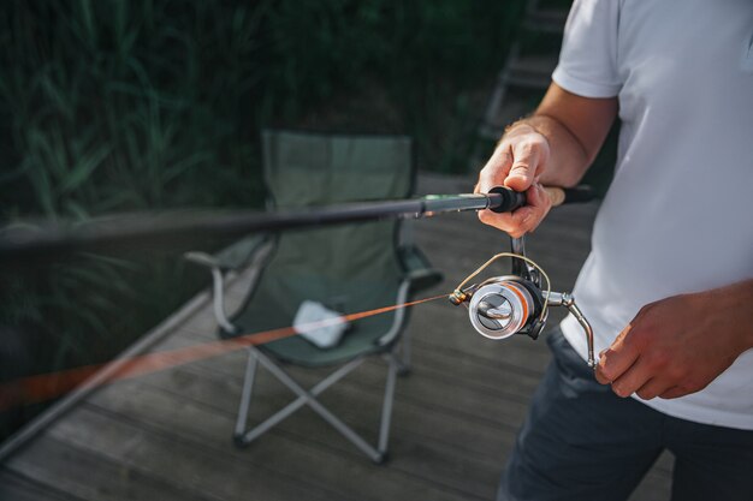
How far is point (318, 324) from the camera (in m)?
2.316
